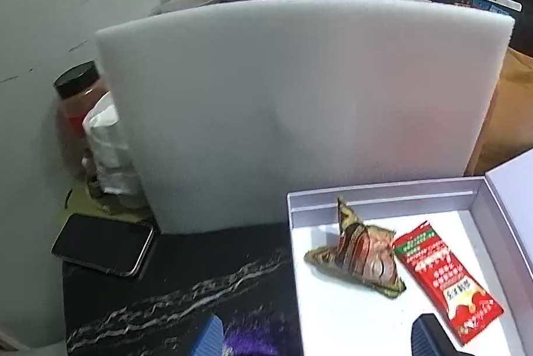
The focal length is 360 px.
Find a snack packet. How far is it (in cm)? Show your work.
Location: (362, 254)
Edges: (351, 278), (381, 227)
Size in the image = sqrt((381 - 351)^2 + (278 - 227)^2) = 59 px
Real size ≈ 6.2 cm
Depth = focal length * real size / size in the image = 360 * 6.2 / 59 = 37.8 cm
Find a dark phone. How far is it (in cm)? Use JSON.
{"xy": [113, 246], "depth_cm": 42.0}
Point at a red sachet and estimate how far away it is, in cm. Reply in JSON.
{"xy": [465, 305], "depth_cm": 37.0}
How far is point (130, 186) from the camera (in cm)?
41.2
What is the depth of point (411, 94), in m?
0.320
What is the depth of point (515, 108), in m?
0.353
